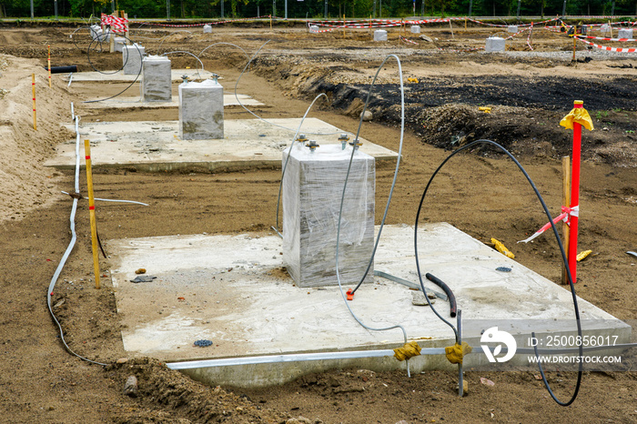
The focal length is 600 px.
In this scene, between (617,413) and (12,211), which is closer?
(617,413)

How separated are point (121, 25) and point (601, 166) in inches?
956

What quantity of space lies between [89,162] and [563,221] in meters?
4.20

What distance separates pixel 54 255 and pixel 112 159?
3991mm

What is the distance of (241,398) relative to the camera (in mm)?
3742

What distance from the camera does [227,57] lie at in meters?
29.4

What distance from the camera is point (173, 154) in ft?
33.7

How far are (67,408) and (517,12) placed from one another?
197ft

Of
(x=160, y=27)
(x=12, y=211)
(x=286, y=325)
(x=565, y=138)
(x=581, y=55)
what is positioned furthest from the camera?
(x=160, y=27)

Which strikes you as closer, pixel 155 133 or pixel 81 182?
pixel 81 182

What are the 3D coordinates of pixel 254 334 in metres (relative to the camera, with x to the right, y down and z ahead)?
(-0.45, 0.86, 4.22)

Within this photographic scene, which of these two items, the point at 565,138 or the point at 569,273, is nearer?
the point at 569,273

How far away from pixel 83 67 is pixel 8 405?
81.4ft

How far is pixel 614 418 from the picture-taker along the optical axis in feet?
12.3

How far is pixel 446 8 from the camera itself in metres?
57.3

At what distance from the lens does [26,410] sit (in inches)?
139

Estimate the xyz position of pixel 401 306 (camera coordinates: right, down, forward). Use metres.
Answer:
(0.65, 0.74, 4.71)

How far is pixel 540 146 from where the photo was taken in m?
11.5

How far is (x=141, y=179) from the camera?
924 cm

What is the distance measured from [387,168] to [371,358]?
21.5 ft

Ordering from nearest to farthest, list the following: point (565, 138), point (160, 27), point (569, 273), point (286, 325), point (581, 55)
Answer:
point (569, 273), point (286, 325), point (565, 138), point (581, 55), point (160, 27)

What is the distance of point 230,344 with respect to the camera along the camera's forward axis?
407 centimetres

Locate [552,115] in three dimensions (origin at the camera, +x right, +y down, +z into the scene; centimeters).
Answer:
(509, -211, 1309)
